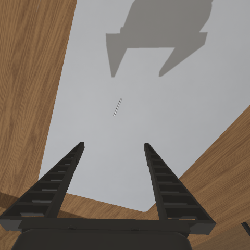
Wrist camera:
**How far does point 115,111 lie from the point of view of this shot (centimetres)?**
25.5 cm.

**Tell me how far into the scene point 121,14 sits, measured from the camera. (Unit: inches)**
7.4 in.

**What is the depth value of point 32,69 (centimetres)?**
21.6 cm.

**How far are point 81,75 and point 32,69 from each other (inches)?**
3.1 in.

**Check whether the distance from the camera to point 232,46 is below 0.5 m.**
Yes.

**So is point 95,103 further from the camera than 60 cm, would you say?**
No.

